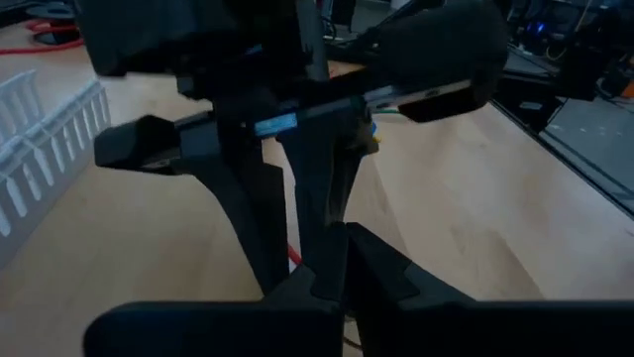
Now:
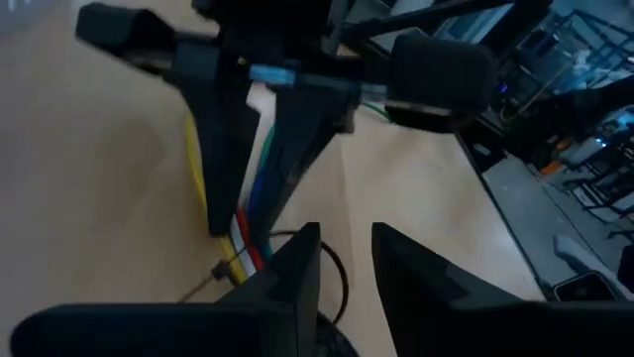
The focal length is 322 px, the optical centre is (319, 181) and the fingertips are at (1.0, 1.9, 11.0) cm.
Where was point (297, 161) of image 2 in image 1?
[328, 197]
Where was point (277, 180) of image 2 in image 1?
[318, 227]
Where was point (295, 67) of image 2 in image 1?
[294, 108]
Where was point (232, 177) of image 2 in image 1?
[271, 239]
